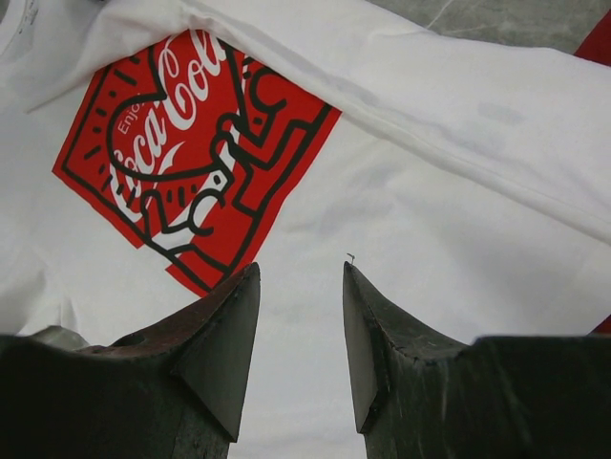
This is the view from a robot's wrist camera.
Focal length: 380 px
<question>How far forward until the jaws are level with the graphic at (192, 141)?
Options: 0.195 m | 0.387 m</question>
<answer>0.195 m</answer>
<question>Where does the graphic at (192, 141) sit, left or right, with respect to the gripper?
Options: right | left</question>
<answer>left</answer>
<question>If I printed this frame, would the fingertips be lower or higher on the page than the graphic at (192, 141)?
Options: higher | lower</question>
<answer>lower</answer>
